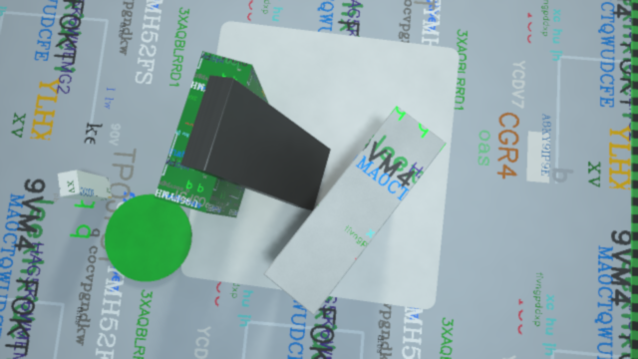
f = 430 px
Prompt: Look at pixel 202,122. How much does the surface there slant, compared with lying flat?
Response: 25 degrees

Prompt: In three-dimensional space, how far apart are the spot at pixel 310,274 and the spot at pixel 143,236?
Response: 277 mm

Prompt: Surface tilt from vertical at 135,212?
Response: 90 degrees

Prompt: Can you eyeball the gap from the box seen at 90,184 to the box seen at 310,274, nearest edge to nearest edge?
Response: 213 mm

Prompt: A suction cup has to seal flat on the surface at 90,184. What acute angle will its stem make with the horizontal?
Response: 0 degrees

